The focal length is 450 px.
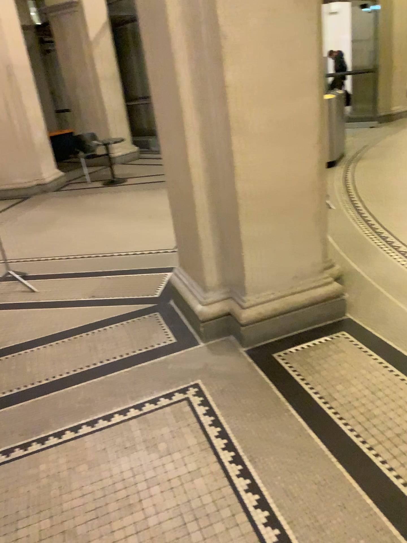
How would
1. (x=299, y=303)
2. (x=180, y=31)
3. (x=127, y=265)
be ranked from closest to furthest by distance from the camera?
(x=180, y=31), (x=299, y=303), (x=127, y=265)

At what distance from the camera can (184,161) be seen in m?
2.63

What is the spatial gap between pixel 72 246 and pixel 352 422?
361cm

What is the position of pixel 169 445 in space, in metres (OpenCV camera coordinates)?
(-0.15, 0.81, 2.03)

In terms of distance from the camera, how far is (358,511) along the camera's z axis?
1.61 metres

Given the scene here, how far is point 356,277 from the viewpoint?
3281 millimetres

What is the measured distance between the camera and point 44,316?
342 cm

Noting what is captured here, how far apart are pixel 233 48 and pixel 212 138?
45cm

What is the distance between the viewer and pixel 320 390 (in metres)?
2.24

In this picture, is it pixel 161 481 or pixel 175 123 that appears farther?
pixel 175 123

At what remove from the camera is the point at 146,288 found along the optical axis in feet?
12.0

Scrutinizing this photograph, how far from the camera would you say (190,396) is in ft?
7.61

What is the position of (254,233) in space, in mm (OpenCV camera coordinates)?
(294, -183, 2553)

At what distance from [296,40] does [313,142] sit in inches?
20.4

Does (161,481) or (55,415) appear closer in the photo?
(161,481)

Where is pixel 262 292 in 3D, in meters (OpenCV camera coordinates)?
(0.36, 0.16, 2.69)

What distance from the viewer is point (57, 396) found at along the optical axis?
248 centimetres

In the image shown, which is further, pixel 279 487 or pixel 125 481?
pixel 125 481

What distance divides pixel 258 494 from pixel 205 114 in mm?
1818

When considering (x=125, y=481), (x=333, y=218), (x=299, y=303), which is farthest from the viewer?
(x=333, y=218)

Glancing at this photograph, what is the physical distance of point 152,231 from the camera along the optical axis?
500 cm

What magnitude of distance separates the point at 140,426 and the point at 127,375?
1.50 feet

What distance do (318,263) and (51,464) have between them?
1.84 m
